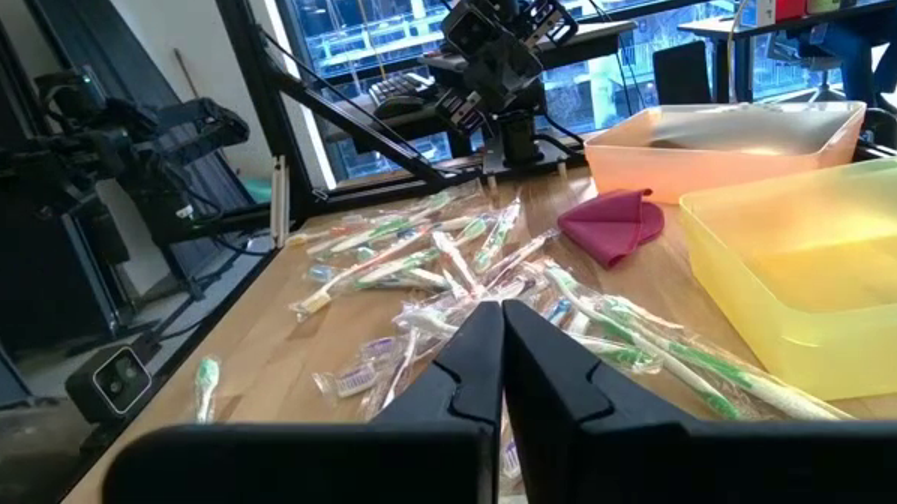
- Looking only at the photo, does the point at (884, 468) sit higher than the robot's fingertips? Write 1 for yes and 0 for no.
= 0
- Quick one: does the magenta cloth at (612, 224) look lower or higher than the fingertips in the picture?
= higher
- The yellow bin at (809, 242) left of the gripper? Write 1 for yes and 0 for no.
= 0
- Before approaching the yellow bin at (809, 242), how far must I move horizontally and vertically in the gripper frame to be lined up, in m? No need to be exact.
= right by 0.28 / down by 0.09
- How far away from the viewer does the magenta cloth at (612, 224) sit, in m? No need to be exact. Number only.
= 0.51
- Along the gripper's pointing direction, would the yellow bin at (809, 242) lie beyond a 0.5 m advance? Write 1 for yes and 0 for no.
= 0
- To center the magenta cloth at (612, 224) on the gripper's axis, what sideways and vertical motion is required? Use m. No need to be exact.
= right by 0.15 / down by 0.11
